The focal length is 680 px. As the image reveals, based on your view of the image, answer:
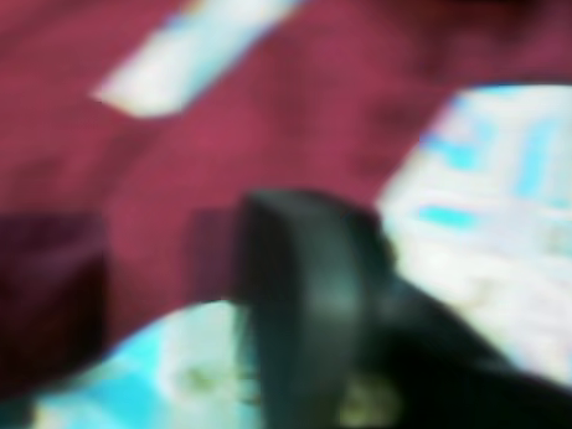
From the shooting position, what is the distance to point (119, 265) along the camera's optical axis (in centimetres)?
13.7

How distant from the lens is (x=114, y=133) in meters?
0.145

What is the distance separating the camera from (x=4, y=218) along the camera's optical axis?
0.130 meters

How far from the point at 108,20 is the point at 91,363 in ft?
0.245

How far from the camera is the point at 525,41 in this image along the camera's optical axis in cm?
18.3

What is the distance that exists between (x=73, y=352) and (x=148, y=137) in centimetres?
5.0

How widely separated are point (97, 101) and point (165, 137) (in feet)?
0.055

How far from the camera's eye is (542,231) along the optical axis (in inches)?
7.41

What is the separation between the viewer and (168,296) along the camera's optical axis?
14.4 cm

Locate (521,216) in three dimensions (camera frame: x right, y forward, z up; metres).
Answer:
(0.055, 0.186, -0.001)

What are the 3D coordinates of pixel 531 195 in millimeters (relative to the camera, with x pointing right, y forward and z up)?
(58, 187, 4)

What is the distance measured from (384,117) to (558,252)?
0.192ft

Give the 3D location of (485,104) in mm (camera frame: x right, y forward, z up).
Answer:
(46, 183, 26)

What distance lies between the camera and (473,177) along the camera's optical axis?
0.594ft

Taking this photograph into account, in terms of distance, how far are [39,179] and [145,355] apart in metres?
0.045

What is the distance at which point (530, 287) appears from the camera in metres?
0.187

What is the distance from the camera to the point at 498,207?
0.602 feet

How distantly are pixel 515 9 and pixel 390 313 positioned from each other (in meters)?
0.124
